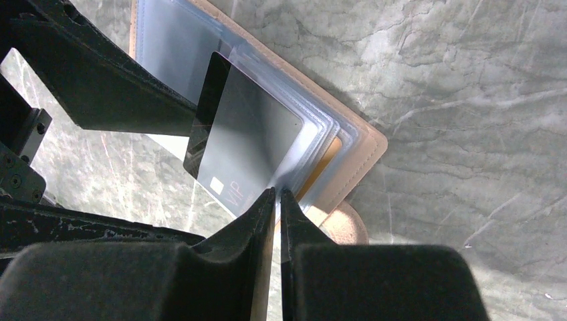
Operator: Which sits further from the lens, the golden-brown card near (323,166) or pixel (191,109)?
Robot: Pixel (191,109)
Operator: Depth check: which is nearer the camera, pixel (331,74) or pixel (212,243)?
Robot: Pixel (212,243)
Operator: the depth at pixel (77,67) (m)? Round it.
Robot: Approximately 0.13 m
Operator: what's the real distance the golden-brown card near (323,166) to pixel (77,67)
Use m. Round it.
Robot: Approximately 0.12 m
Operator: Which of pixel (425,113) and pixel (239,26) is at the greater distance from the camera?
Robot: Pixel (239,26)
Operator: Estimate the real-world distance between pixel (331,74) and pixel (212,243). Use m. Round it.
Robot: Approximately 0.08 m
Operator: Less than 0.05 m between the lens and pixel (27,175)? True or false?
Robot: False
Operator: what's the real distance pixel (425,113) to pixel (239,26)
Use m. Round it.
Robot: Approximately 0.09 m
